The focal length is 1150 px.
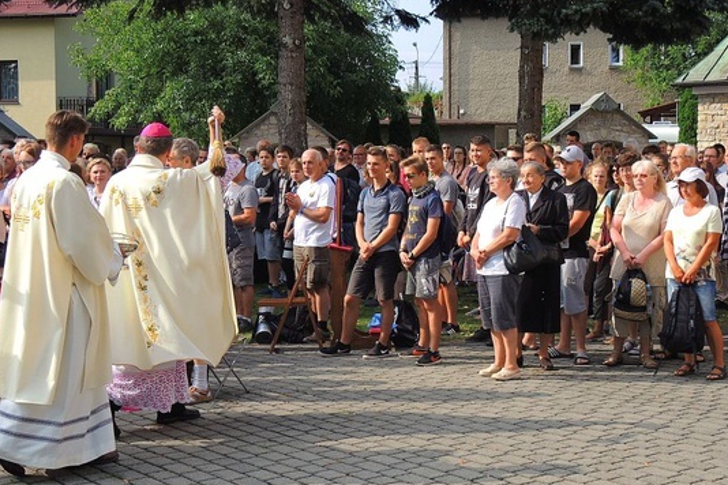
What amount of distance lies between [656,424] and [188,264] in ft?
11.3

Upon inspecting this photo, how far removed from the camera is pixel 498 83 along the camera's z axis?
59371 mm

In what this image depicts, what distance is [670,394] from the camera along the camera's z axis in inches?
356

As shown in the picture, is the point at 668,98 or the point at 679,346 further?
the point at 668,98

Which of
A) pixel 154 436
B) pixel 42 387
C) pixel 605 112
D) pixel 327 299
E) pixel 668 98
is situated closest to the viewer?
pixel 42 387

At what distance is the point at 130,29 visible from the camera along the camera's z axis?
3916 cm

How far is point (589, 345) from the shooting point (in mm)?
11590

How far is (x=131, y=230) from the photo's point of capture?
26.0 feet

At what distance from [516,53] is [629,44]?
36.4 meters

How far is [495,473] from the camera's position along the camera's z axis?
666cm

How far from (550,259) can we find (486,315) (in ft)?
2.53

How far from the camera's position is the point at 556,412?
27.4ft

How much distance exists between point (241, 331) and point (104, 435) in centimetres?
569

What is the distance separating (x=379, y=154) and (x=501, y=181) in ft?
5.25

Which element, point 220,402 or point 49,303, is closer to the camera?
point 49,303

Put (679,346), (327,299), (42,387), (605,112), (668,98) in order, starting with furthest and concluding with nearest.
(668,98), (605,112), (327,299), (679,346), (42,387)

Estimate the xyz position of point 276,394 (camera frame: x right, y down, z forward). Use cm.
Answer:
(-69, 120, 911)

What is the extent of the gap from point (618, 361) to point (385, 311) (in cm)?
222

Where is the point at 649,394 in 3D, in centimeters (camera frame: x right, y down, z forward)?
(226, 120, 905)

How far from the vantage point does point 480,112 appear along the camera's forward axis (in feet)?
196

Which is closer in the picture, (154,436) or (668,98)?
(154,436)

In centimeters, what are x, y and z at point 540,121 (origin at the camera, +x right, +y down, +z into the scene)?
(351, -240, 2268)

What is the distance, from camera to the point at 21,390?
648 centimetres
